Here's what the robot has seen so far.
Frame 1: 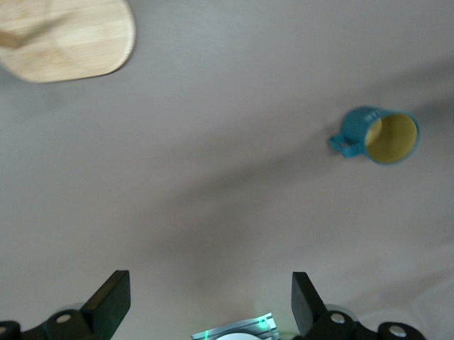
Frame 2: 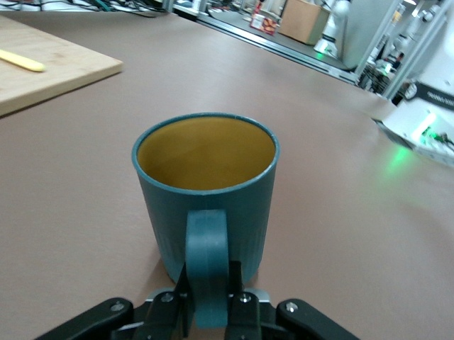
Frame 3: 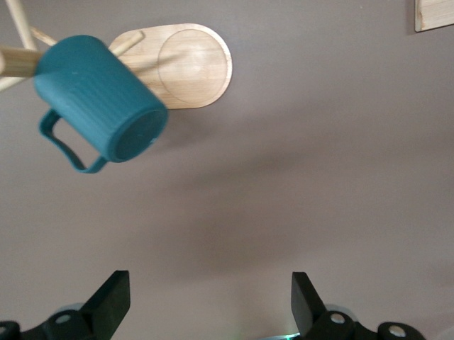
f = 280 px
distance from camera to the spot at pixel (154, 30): 45.5 centimeters.
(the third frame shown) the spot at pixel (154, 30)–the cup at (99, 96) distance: 27.7 centimeters.
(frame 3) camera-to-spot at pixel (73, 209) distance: 56.9 centimeters.
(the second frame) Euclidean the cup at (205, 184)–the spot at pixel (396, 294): 21.2 centimeters.
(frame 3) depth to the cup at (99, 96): 23.7 centimeters.
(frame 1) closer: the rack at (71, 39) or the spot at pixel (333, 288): The rack at (71, 39).
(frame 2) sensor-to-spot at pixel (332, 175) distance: 42.9 centimeters.
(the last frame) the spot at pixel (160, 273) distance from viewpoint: 61.9 centimeters.
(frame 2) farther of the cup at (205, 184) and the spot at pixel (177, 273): The cup at (205, 184).
